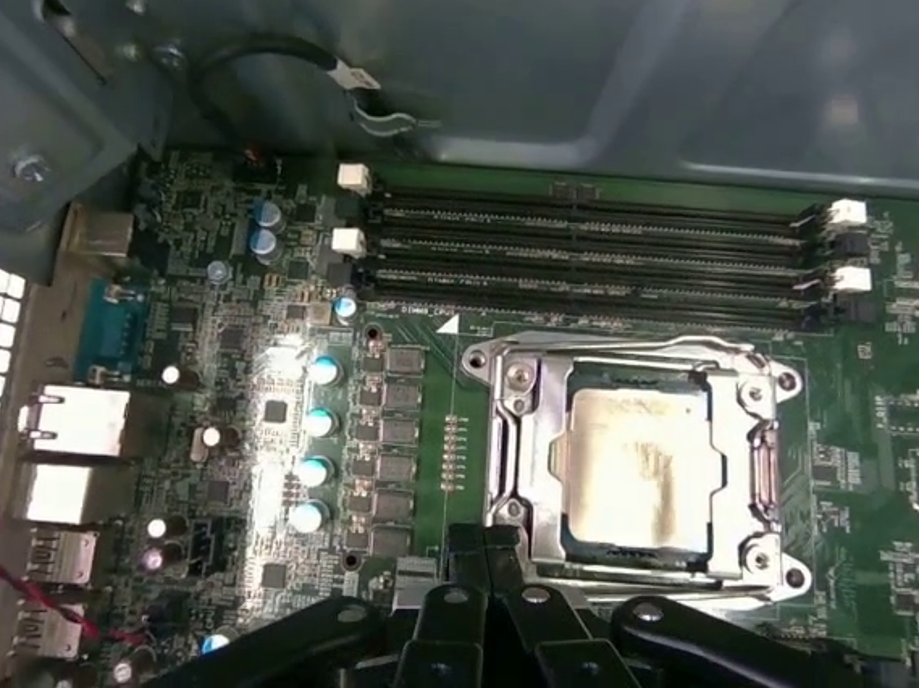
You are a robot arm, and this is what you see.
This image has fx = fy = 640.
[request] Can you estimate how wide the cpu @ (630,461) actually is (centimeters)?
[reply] The real-world width of the cpu @ (630,461) is close to 4.7 cm.
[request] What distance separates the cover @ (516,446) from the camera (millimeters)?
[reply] The depth of the cover @ (516,446) is 185 mm.
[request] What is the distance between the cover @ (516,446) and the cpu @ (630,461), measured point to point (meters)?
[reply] The actual distance between the cover @ (516,446) and the cpu @ (630,461) is close to 0.032 m.
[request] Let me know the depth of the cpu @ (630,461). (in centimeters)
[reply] Measured from the camera, the cpu @ (630,461) is 18.1 cm away.
